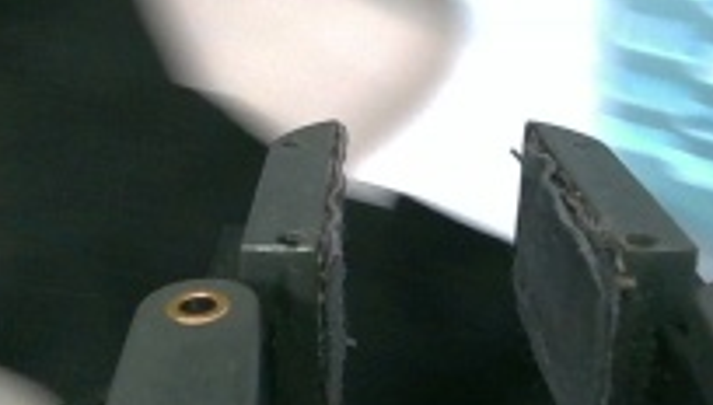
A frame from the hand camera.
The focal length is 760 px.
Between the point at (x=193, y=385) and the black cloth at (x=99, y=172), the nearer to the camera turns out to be the point at (x=193, y=385).
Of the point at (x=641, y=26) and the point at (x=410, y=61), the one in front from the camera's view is the point at (x=641, y=26).
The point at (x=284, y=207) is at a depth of 3.4 in.
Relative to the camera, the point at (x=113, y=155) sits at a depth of 8.2 in.
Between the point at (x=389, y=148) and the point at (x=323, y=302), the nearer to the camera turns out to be the point at (x=323, y=302).
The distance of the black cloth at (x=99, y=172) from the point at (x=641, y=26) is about 5.6 in.
